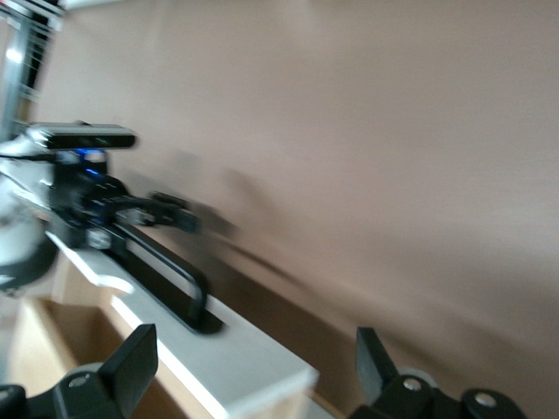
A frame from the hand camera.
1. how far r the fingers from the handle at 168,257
0.146 meters
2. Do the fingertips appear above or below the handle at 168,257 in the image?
below
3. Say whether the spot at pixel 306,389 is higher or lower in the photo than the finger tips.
lower
